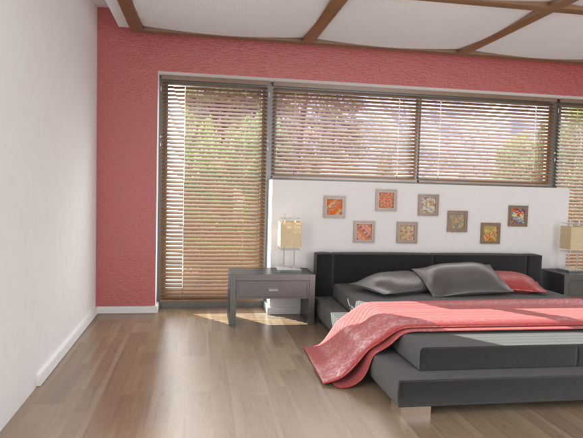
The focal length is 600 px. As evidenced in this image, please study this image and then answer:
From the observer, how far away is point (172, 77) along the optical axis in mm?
5340

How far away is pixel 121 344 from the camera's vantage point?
13.8ft

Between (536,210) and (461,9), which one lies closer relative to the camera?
(461,9)

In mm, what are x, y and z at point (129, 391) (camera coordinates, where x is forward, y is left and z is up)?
(3271, 886, -943)

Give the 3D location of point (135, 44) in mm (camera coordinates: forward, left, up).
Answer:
(5127, 1330, 1482)

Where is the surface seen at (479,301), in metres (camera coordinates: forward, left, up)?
(4.29, -1.37, -0.60)

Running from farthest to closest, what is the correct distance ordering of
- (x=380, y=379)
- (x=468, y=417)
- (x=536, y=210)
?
1. (x=536, y=210)
2. (x=380, y=379)
3. (x=468, y=417)

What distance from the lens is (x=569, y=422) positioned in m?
2.94

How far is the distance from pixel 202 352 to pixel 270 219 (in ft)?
5.39

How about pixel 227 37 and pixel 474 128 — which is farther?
pixel 474 128

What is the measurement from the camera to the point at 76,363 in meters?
3.76

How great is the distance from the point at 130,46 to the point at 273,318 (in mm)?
2627

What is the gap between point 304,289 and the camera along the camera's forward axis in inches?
194

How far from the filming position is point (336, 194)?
5.36 m

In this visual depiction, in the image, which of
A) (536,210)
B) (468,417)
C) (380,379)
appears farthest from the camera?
(536,210)

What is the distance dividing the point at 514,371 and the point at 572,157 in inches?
142

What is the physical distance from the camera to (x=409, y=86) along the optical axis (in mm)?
5521

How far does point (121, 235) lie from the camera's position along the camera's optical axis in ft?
17.1

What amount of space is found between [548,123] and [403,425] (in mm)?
4159

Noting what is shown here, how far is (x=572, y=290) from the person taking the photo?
5296 millimetres

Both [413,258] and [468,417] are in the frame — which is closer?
[468,417]

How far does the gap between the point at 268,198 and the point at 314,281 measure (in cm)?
104

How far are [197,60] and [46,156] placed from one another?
6.88 ft
